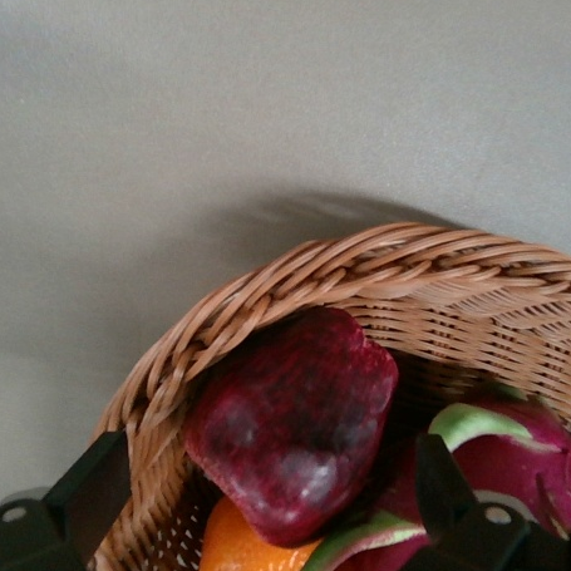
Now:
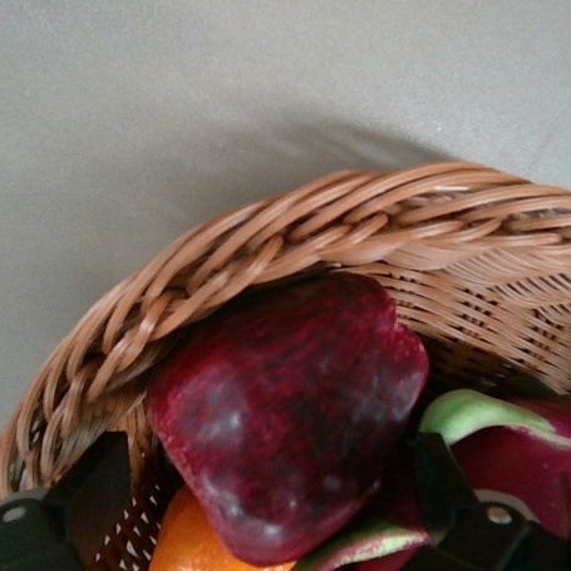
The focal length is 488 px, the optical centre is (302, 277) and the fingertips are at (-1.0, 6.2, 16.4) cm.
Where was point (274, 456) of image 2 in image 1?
[282, 458]
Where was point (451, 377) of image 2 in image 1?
[432, 383]
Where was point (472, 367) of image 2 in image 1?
[447, 372]
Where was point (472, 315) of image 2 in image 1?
[439, 329]
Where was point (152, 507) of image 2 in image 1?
[194, 524]
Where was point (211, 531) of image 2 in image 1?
[247, 527]
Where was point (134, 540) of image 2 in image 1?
[183, 553]
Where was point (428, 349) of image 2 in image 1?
[400, 359]
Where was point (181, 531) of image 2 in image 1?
[221, 535]
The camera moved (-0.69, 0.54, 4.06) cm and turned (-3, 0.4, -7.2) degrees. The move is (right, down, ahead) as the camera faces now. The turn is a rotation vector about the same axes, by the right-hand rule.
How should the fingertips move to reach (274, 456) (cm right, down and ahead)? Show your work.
In image 1: (282, 458)
Lens distortion: small
With the camera's turn undone = (282, 458) rotated by (3, -0.4, 7.2) degrees = (258, 426)
Disparity in y = 426 - 456 = -30 px
Pixels from centre = 426 - 277 = 149 px
Depth = (focal length * move down - pixels from centre * move ahead) / disparity = (488 * 0.54 - 149 * 4.06) / (-30) = (263.52 - 604.94) / (-30) = -341.42 / (-30) = 11.4 cm
Right of the camera = (x - centre x) * depth / focal length = (274 - 302) * 11.4 / 488 = -0.7 cm
Down from the camera = (y - centre y) * depth / focal length = (456 - 277) * 11.4 / 488 = 4.2 cm
From the fingertips = (right, down, depth) - fingertips = (-0.7, 4.2, 11.4) - (-1.0, 6.2, 16.4) = (0.3, -2.0, -5.0) cm
Would closing now pinch that exact spot? no
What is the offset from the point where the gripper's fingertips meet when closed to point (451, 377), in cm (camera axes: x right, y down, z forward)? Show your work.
In image 1: (432, 383)
Lens distortion: small
With the camera's turn undone = (432, 383) rotated by (3, -0.4, 7.2) degrees = (414, 371)
Disparity in x = 414 - 451 = -37 px
Pixels from centre = 414 - 302 = 112 px
Depth = (focal length * move right - pixels from centre * move ahead) / disparity = (488 * (-0.69) - 112 * 4.06) / (-37) = (-336.72 - 454.72) / (-37) = -791.44 / (-37) = 21.4 cm
Right of the camera = (x - centre x) * depth / focal length = (451 - 302) * 21.4 / 488 = 6.5 cm
Down from the camera = (y - centre y) * depth / focal length = (377 - 277) * 21.4 / 488 = 4.4 cm
From the fingertips = (right, down, depth) - fingertips = (6.5, 4.4, 21.4) - (-1.0, 6.2, 16.4) = (7.5, -1.8, 5.0) cm
Would closing now pinch that exact spot? no
